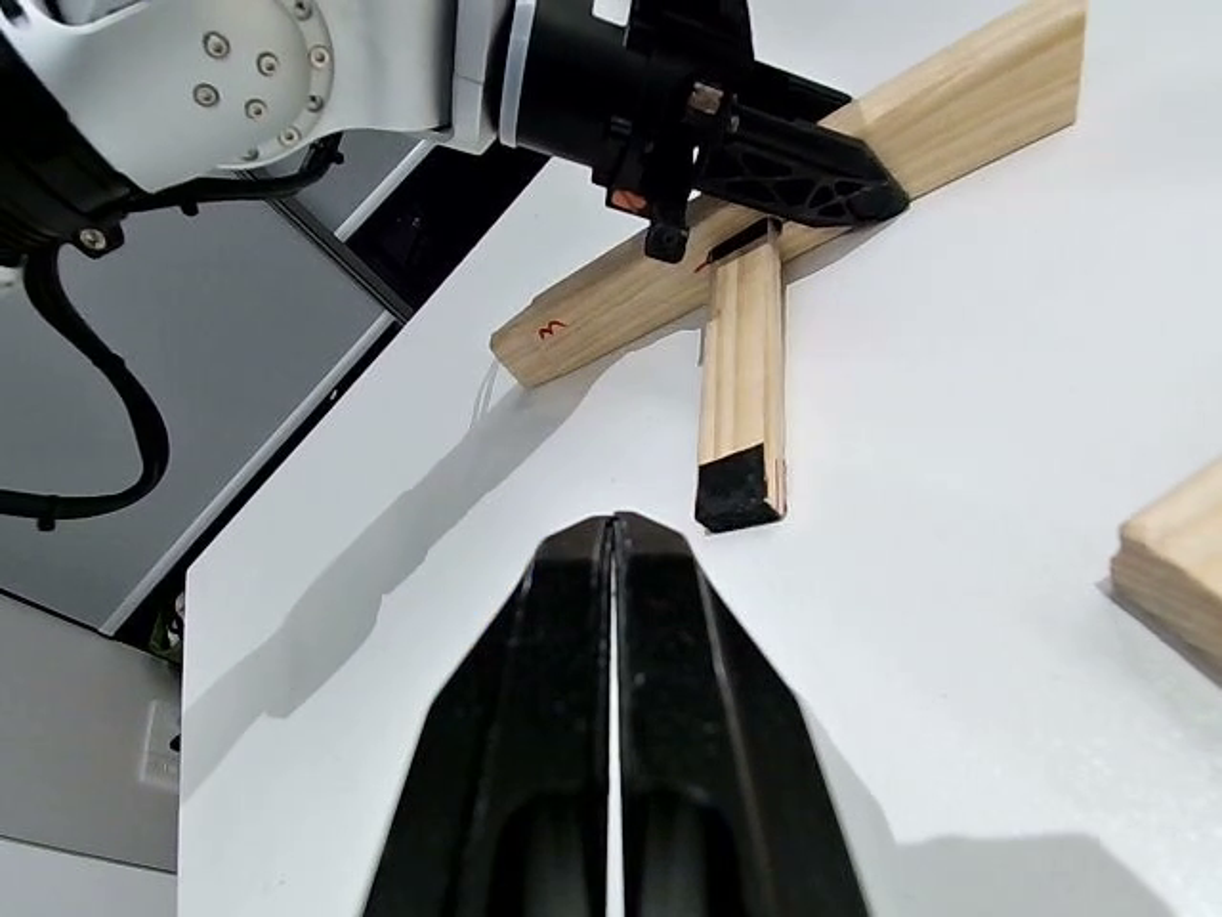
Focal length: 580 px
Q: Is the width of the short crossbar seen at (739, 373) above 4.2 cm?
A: nope
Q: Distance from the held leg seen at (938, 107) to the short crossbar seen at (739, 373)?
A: Around 10.8 cm.
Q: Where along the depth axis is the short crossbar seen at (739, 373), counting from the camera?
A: 20.3 cm, roughly.
